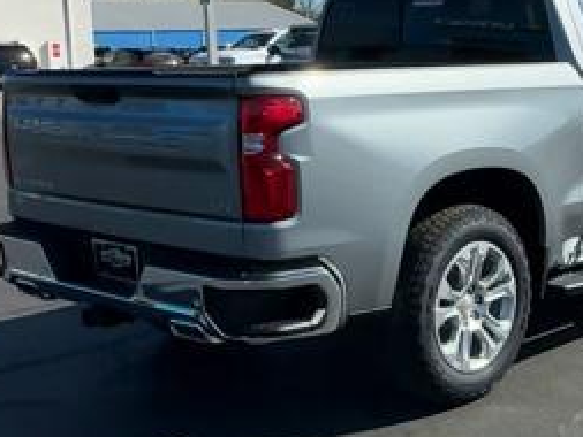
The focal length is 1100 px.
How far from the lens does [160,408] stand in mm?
4978

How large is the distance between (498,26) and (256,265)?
2.07 m

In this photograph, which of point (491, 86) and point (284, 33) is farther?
point (284, 33)

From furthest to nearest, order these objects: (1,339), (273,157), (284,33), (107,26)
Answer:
1. (107,26)
2. (284,33)
3. (1,339)
4. (273,157)

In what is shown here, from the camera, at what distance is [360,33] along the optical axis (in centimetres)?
606

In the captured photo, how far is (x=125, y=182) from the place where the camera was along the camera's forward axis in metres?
4.51

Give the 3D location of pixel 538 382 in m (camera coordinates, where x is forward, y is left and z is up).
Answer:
(4.96, -1.12, -0.75)

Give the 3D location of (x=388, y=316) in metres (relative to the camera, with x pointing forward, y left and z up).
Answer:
(4.42, -0.39, -0.39)

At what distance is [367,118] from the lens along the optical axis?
417 cm

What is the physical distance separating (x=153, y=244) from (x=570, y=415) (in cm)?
185

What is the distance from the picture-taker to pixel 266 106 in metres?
3.92

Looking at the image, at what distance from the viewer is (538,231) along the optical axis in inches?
196

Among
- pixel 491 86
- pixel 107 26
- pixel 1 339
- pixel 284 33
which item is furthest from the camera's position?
pixel 107 26

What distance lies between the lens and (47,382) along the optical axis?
214 inches

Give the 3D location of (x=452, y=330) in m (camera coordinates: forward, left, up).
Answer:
(4.61, -0.68, -0.47)

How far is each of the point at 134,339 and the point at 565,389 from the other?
7.97ft

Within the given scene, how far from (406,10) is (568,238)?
156cm

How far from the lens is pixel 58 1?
41.2 meters

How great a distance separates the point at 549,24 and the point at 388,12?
1061 mm

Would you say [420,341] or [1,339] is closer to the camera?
[420,341]

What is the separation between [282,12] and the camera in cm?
7686

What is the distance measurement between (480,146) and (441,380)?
985 mm

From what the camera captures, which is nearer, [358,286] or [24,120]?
[358,286]
